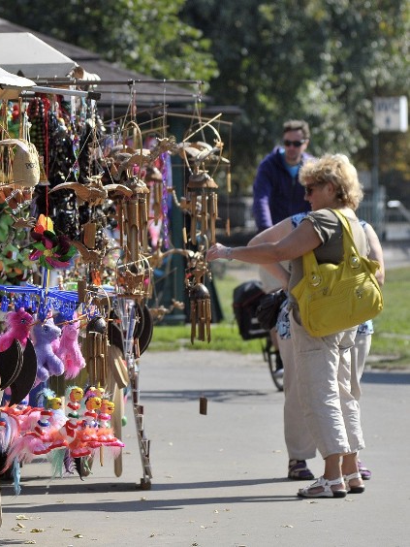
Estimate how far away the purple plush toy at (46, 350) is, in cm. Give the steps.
Edges: (45, 319), (50, 376)
Real size ≈ 31.6 cm
Size in pixels = √((50 − 45)² + (376 − 319)²) = 57 px
Focal length ≈ 2630 px
Distance from the camera = focal length × real size ÷ size in pixels = 2630 × 31.6 ÷ 57 = 1458.0 cm
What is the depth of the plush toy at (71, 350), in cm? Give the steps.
Edges: (65, 323), (73, 378)
Real size ≈ 31.2 cm
Size in pixels = √((73 − 65)² + (378 − 323)²) = 56 px
Distance from the camera = focal length × real size ÷ size in pixels = 2630 × 31.2 ÷ 56 = 1465.3 cm
